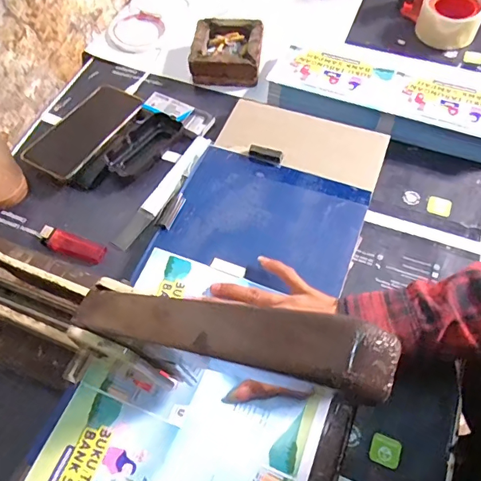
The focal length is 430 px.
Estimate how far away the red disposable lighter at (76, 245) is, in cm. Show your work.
Endpoints: (39, 234), (103, 257)
Physical size ≈ 8.0 cm
Size in pixels = √((103 − 39)² + (257 − 234)²) = 68 px
Depth = focal length × physical size ÷ size in pixels = 430 × 8.0 ÷ 68 = 50.6 cm
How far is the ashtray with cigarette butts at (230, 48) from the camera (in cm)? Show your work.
Endpoints: (189, 53), (261, 52)
Physical size ≈ 10.5 cm
Size in pixels = √((261 − 189)² + (53 − 52)²) = 72 px
Depth = focal length × physical size ÷ size in pixels = 430 × 10.5 ÷ 72 = 62.7 cm
